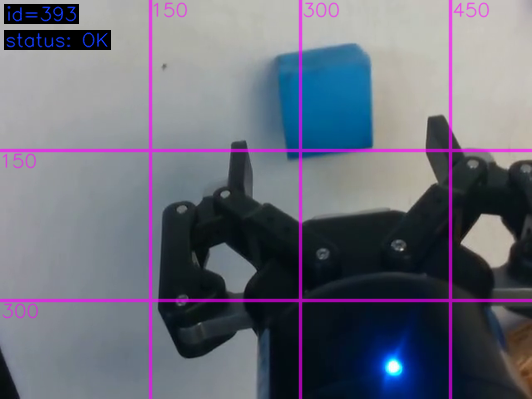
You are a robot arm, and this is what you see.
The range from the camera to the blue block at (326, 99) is 275 mm.
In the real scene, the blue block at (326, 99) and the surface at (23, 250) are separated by 251 mm, point to point.
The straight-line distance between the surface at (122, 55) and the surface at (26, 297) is 207 mm.
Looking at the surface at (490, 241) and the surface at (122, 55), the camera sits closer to the surface at (122, 55).
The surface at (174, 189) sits 353 mm from the camera.
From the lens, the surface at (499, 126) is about 332 mm away.
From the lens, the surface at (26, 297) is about 395 mm away.
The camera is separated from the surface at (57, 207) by 359 mm.
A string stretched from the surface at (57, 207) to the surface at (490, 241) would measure 311 mm.
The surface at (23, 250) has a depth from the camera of 375 mm.
